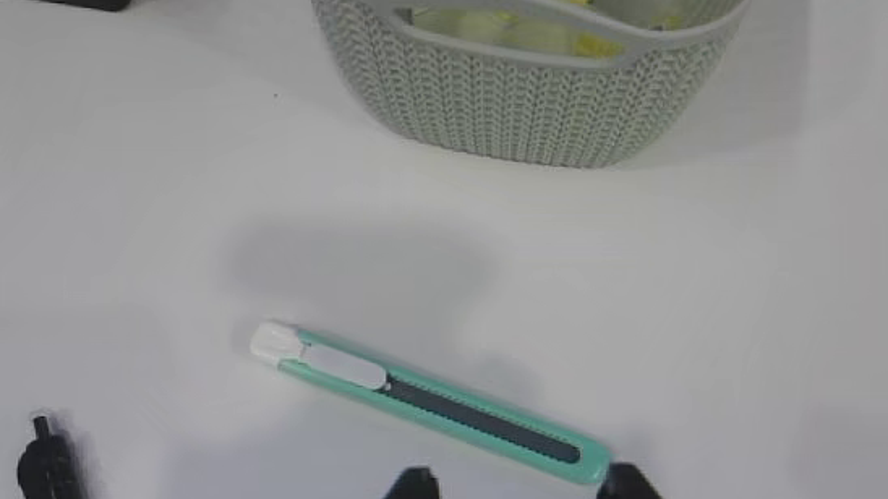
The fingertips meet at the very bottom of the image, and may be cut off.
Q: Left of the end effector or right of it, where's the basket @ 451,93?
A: Left, I think.
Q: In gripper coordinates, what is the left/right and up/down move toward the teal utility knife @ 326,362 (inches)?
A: The gripper should go 2.4 in to the left and 2.0 in down.
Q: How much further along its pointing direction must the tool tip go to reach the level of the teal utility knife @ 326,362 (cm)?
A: I'd say 14.3 cm.
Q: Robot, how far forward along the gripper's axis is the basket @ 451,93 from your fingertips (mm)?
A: 178 mm more.
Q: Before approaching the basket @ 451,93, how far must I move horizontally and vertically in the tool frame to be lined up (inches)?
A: The sideways and vertical offset from the gripper's axis to the basket @ 451,93 is 0.7 in to the left and 1.3 in up.
